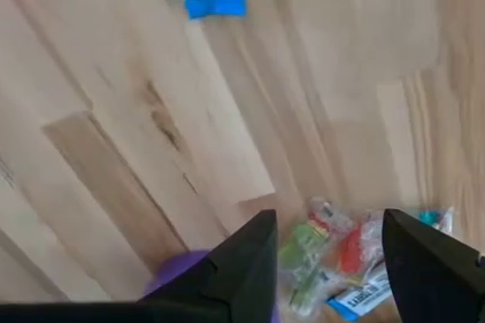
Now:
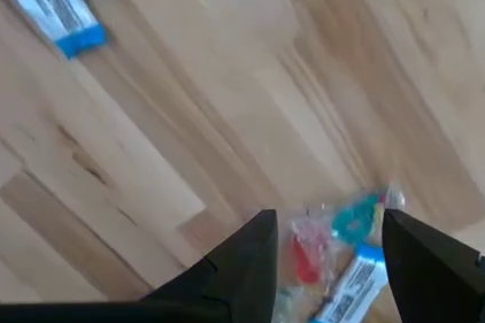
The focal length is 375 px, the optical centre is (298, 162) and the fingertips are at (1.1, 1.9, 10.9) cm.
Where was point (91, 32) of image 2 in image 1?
[231, 1]
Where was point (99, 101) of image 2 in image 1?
[204, 69]
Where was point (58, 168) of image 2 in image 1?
[128, 121]
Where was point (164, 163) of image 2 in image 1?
[250, 144]
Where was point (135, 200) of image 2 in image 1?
[204, 170]
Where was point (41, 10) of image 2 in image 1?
out of view
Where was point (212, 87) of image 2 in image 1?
[329, 88]
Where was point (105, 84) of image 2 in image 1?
[218, 54]
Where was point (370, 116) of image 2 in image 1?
[457, 150]
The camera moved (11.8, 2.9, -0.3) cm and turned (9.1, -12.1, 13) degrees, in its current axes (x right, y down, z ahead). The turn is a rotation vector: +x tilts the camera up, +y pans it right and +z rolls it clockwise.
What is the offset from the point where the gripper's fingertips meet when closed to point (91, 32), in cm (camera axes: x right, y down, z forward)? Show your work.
Same point in image 1: (231, 1)
Lens distortion: small
Without the rotation = (231, 1) rotated by (-9.1, 12.1, -13) degrees = (286, 79)
Parallax in x = 286 - 91 = 195 px
Pixels from centre = 286 - 298 = -12 px
Depth = (focal length * move right - pixels from centre * move ahead) / parallax = (375 * 11.8 - (-12) * (-0.3)) / 195 = (4425 - 3.6) / 195 = 4421.4 / 195 = 22.7 cm
Right of the camera ~ -12.7 cm
Down from the camera ~ -7.9 cm
From the fingertips = (right, down, depth) - fingertips = (-12.7, -7.9, 22.7) - (1.1, 1.9, 10.9) = (-13.8, -9.8, 11.8) cm
Between the fingers? no
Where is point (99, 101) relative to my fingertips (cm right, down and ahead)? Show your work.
Same point in image 1: (204, 69)
Lens distortion: small
Without the rotation = (204, 69) rotated by (-9.1, 12.1, -13) degrees = (275, 145)
Parallax in x = 275 - 99 = 176 px
Pixels from centre = 275 - 298 = -23 px
Depth = (focal length * move right - pixels from centre * move ahead) / parallax = (375 * 11.8 - (-23) * (-0.3)) / 176 = (4425 - 6.9) / 176 = 4418.1 / 176 = 25.1 cm
Right of the camera ~ -13.5 cm
Down from the camera ~ -4.1 cm
From the fingertips = (right, down, depth) - fingertips = (-13.5, -4.1, 25.1) - (1.1, 1.9, 10.9) = (-14.6, -6.0, 14.2) cm
Between the fingers? no
